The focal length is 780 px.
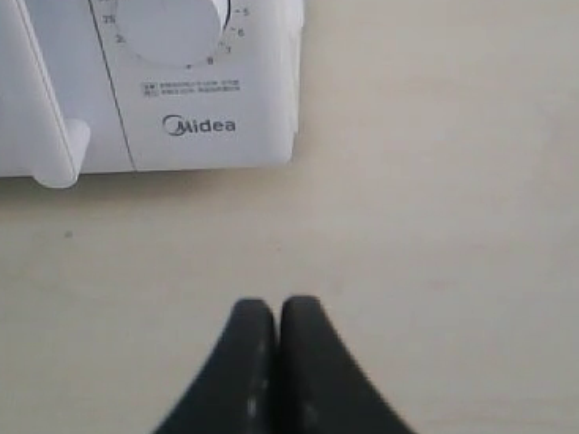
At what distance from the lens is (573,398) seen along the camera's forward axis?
0.300 m

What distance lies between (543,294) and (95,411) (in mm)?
190

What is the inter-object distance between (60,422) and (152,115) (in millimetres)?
141

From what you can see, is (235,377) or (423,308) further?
(423,308)

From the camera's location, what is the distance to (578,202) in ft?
1.232

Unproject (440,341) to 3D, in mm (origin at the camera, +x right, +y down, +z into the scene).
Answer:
(61, 50, 323)

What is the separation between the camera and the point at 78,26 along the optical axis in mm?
337

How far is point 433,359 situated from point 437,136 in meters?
0.147

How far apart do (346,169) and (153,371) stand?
0.485 ft

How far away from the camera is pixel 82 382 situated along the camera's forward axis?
32.4 cm

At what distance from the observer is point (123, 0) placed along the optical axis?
1.018ft

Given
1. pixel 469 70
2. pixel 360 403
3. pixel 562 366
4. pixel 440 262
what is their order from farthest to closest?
pixel 469 70 → pixel 440 262 → pixel 562 366 → pixel 360 403

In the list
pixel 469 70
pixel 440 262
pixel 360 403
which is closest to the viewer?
pixel 360 403

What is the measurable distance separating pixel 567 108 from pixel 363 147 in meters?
0.116

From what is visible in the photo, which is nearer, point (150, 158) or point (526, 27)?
point (150, 158)

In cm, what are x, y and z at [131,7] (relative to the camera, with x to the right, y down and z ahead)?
(-6.5, -8.6, 31.2)

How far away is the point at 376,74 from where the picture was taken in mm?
471

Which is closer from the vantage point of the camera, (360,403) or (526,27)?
(360,403)

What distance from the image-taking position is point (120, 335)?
1.115 ft

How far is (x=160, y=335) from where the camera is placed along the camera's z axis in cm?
33.8

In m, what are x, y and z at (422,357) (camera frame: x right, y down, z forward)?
(0.053, 0.056, 0.319)

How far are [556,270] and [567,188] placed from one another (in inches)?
2.23

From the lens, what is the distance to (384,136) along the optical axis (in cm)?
42.6
